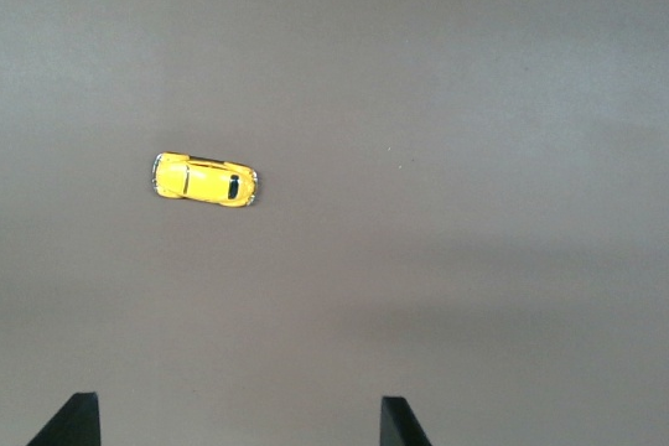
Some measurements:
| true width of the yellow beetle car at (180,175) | 4 cm |
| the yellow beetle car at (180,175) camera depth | 50 cm |
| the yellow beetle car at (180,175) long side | 11 cm |
